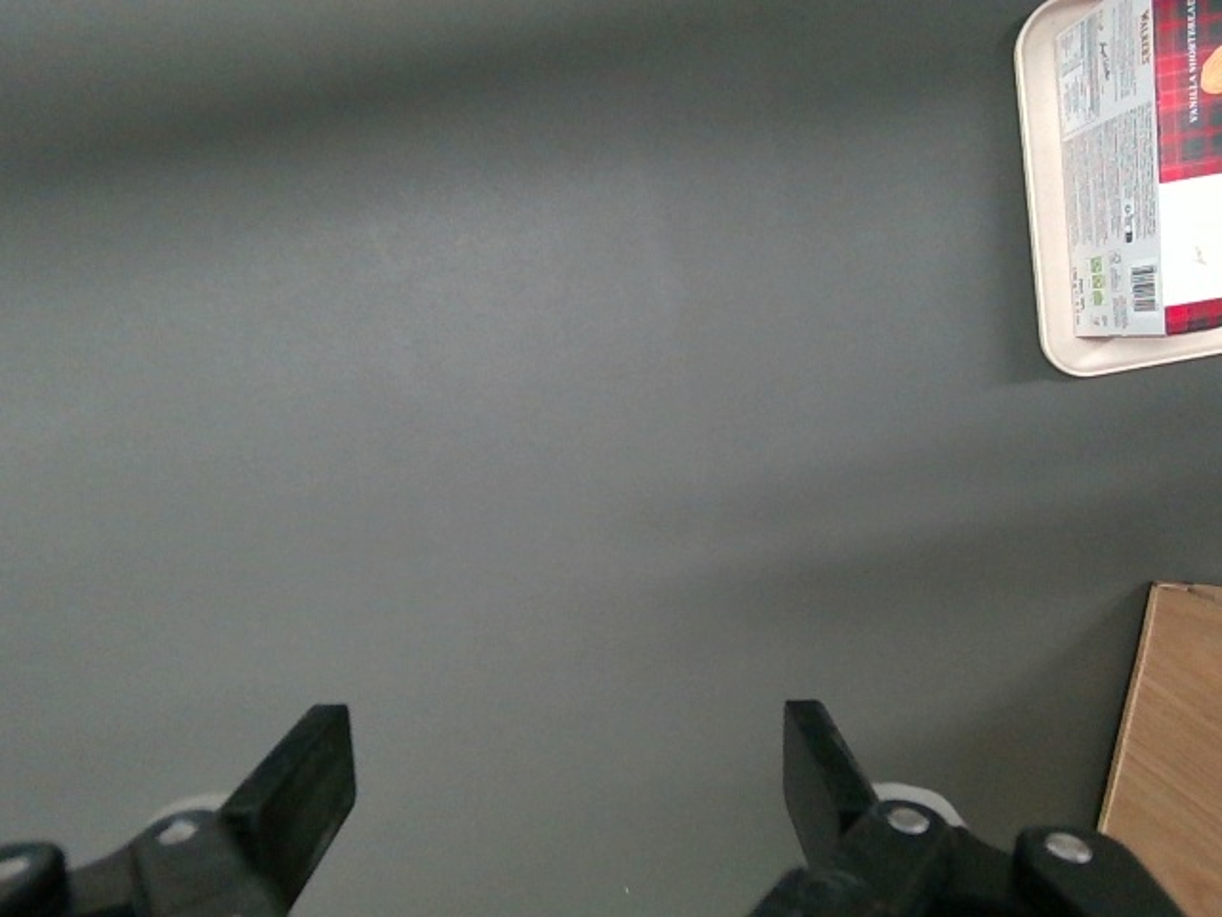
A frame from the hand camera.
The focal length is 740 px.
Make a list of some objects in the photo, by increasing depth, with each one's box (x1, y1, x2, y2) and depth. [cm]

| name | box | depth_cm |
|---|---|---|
| red plaid food box | [1056, 0, 1222, 336] | 41.5 |
| white plastic tray | [1016, 0, 1222, 376] | 48.8 |

